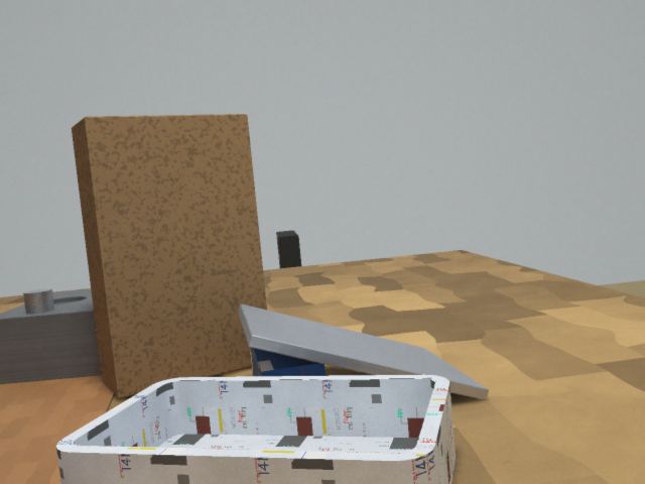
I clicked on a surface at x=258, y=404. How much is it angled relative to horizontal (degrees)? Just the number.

90

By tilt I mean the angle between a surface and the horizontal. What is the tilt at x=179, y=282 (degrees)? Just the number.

90

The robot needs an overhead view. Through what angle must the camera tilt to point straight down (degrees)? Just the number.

86

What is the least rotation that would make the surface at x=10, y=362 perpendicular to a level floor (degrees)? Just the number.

0

